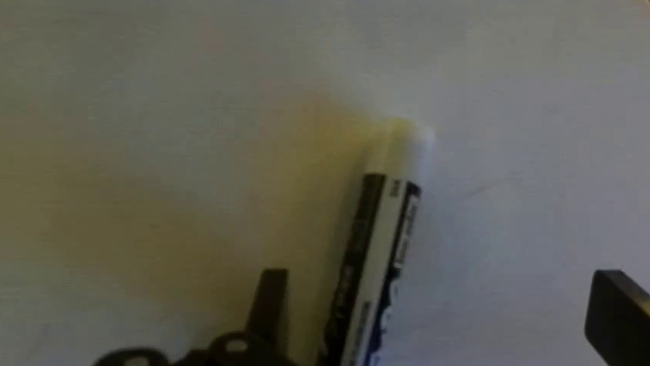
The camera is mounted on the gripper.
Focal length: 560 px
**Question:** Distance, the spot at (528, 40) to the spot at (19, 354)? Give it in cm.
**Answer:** 18.5 centimeters

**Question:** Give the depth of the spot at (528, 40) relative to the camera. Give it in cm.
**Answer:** 19.5 centimeters

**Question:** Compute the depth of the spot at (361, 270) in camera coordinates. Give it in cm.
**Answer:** 16.5 centimeters

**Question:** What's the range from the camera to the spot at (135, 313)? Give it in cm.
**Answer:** 15.7 centimeters

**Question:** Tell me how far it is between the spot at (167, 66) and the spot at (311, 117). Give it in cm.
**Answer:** 4.5 centimeters

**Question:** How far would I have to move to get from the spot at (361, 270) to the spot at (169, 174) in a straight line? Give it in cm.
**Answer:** 6.3 centimeters

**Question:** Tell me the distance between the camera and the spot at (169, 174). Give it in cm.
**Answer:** 16.4 centimeters

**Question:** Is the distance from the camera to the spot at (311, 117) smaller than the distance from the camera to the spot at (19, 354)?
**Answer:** No

